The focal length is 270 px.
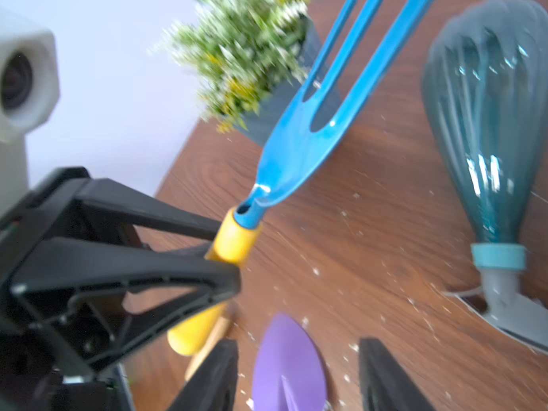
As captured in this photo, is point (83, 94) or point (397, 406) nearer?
point (397, 406)

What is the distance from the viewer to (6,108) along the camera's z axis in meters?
0.090

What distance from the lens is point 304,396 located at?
242mm

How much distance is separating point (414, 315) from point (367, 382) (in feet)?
0.539

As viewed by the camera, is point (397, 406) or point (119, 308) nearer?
point (397, 406)

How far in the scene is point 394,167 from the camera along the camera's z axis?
11.11 inches

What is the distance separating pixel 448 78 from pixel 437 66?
0.016 m

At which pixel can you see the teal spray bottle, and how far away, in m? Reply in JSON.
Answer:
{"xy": [489, 126], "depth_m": 0.181}

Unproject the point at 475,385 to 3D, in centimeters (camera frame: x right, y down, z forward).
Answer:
(14.1, 11.7, 18.3)

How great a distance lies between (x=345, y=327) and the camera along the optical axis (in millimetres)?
251

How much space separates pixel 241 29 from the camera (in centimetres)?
22.8

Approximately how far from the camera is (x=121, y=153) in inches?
22.90

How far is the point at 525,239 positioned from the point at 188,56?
0.311m

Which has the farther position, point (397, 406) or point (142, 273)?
point (142, 273)

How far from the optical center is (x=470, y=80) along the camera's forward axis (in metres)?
0.187

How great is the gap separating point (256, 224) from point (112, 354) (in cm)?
8.9

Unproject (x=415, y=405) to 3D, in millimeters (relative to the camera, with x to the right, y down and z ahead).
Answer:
(33, 44, 62)

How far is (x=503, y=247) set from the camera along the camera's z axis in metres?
0.179
